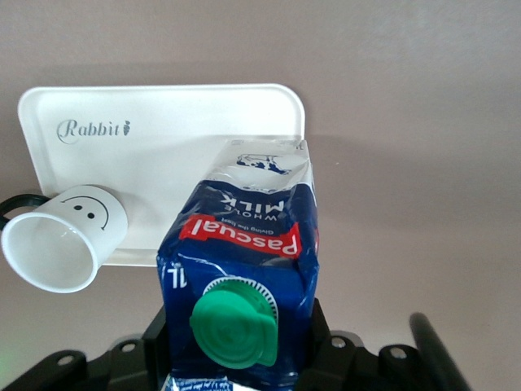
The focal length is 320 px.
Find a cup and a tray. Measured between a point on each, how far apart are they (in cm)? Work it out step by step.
Cup: at (57, 244), depth ≈ 35.1 cm
Tray: at (143, 142), depth ≈ 35.0 cm
Offset across the image ≈ 15.0 cm
Depth offset = 35.1 - 35.0 = 0.1 cm
Distance = √(offset across the image² + depth offset²) = √(15.0² + 0.1²) = 15.0 cm
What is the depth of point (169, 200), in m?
0.377
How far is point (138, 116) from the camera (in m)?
0.340
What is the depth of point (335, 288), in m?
0.417
